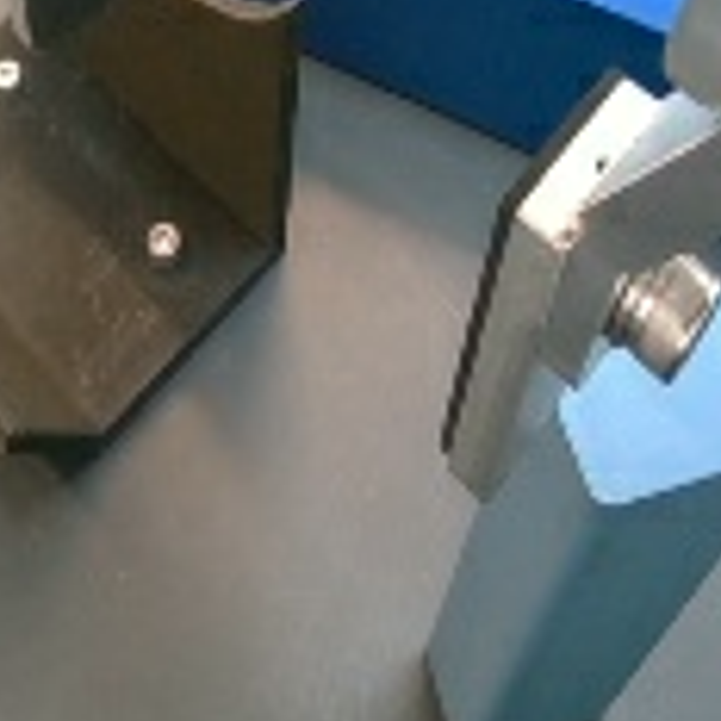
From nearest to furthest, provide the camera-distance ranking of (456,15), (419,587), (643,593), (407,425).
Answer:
1. (643,593)
2. (419,587)
3. (407,425)
4. (456,15)

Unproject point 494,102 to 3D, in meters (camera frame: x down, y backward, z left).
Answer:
(-0.063, -0.327, -0.042)

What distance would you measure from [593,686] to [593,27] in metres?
0.147

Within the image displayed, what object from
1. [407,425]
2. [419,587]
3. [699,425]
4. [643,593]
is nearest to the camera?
[699,425]

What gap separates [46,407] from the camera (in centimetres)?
24.7

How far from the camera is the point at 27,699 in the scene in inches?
9.16

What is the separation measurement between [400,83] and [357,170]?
0.031 meters

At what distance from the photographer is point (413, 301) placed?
30.2cm

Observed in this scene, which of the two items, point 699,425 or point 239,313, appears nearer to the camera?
point 699,425

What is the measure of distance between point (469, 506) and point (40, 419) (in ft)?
0.385

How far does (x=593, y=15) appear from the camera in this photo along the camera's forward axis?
0.296 meters

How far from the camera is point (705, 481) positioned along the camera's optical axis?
0.552 feet

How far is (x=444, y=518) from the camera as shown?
271 mm

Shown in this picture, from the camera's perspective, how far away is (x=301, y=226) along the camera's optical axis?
309 millimetres

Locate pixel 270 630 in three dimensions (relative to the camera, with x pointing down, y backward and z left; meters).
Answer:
(0.053, -0.250, 0.024)

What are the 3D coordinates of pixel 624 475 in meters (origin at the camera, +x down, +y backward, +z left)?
(0.014, -0.164, -0.042)

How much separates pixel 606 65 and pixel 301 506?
0.136 meters

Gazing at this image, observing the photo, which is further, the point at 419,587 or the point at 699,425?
the point at 419,587

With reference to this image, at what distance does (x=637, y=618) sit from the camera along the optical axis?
0.673ft

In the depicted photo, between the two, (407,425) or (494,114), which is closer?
(407,425)

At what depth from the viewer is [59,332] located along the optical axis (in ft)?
0.893

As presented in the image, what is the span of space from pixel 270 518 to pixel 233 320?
0.051m

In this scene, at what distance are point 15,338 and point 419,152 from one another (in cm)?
14.1
